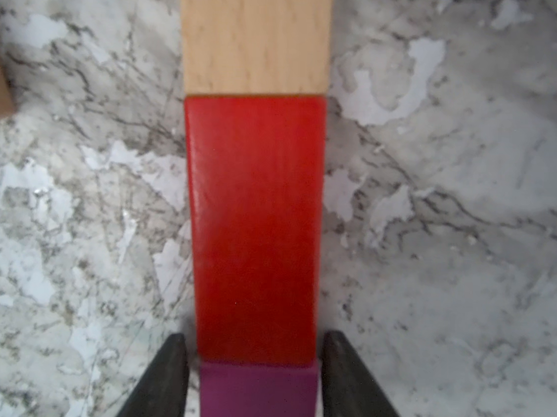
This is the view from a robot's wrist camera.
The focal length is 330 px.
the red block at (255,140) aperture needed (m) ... 0.028
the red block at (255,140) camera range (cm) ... 6.9
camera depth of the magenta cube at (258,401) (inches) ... 3.4
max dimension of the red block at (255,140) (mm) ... 61
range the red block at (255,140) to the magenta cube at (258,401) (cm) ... 6.4
